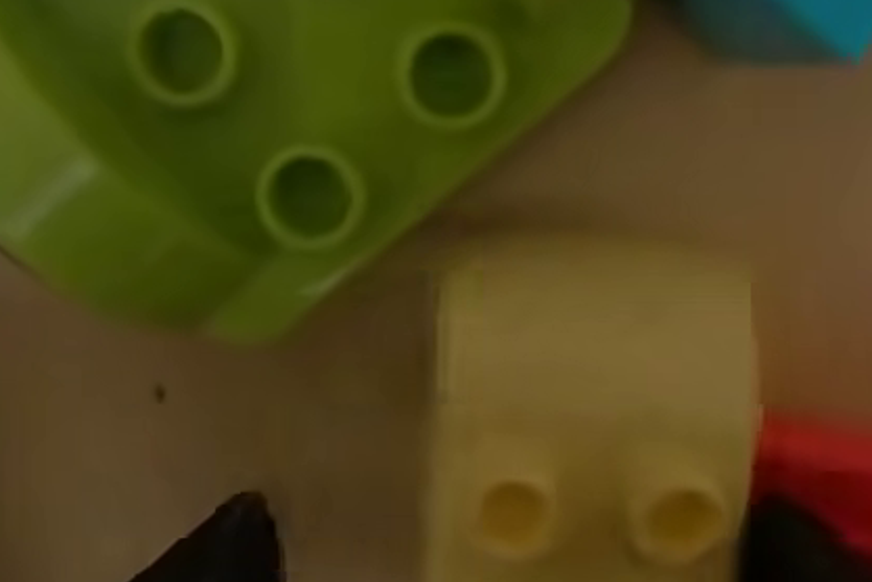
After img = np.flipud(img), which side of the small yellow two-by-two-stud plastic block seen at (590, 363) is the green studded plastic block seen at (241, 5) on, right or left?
Left
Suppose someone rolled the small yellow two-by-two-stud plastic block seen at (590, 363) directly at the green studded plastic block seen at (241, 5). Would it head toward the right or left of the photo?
Left
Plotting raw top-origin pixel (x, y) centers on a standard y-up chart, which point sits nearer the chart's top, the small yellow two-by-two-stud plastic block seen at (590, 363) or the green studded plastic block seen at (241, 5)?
The small yellow two-by-two-stud plastic block
